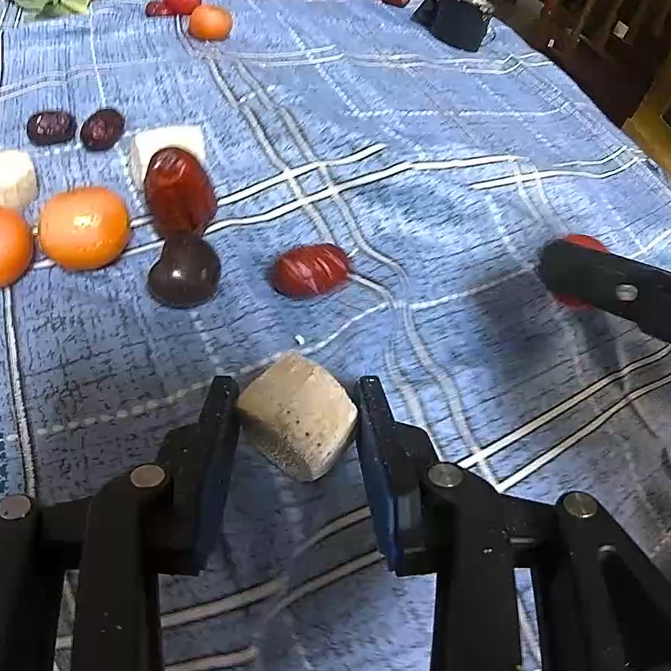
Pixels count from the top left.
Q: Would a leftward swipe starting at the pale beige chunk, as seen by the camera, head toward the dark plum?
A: yes
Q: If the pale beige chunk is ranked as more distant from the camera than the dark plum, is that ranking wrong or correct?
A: wrong
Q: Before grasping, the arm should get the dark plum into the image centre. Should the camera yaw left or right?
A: left
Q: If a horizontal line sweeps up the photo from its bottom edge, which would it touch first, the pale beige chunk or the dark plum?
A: the pale beige chunk
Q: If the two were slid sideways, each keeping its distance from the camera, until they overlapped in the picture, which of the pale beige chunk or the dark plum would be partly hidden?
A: the dark plum
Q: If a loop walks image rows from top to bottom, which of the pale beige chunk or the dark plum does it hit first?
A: the dark plum
